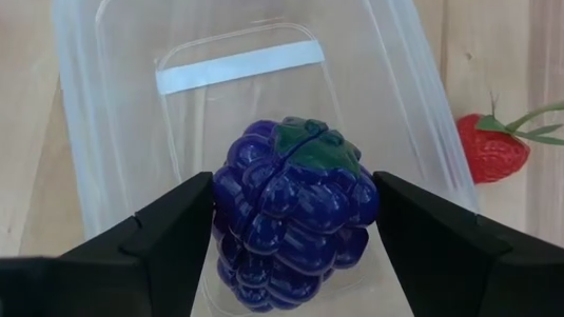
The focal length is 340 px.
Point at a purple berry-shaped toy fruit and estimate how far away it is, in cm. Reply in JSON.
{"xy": [296, 196], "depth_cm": 8.3}
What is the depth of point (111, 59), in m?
0.165
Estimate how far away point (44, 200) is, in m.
0.153
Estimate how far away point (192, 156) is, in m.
0.160
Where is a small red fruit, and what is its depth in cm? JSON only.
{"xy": [496, 152], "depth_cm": 14.0}
